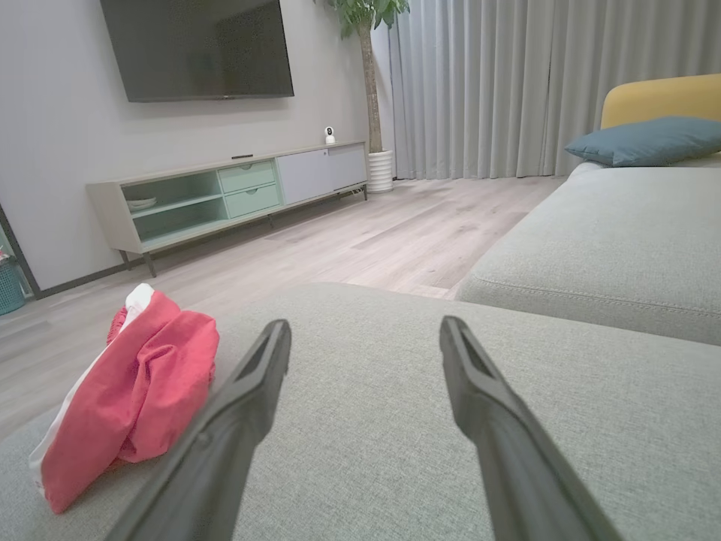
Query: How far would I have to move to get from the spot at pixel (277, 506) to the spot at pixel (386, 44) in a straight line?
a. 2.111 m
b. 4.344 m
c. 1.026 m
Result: b
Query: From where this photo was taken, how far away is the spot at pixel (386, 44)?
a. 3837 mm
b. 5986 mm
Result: a
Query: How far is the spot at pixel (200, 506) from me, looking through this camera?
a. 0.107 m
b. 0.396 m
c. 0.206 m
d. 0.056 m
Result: d
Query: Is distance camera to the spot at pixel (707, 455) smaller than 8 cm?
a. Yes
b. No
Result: b
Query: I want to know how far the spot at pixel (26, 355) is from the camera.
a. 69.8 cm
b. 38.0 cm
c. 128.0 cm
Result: c
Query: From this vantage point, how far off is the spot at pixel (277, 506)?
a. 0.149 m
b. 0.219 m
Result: b
